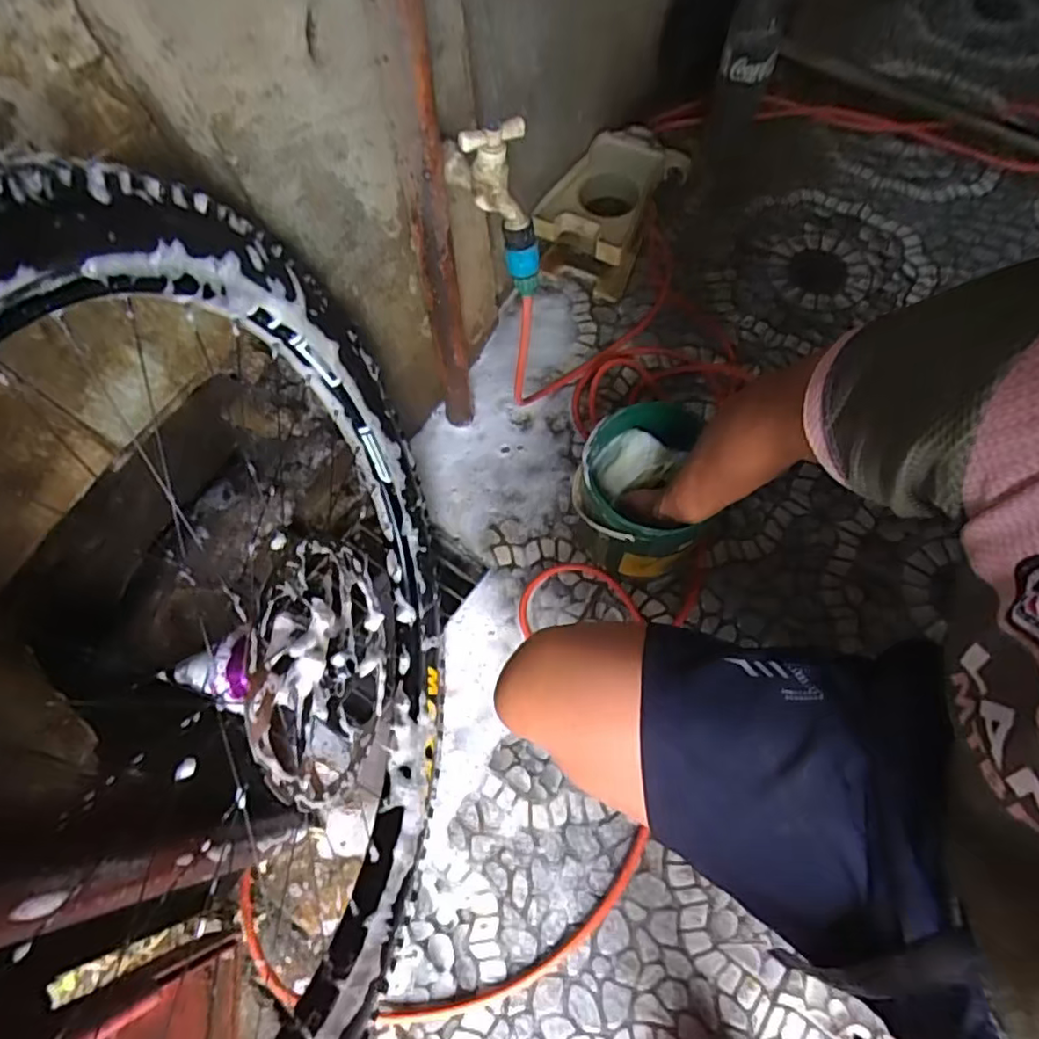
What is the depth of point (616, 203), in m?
0.972
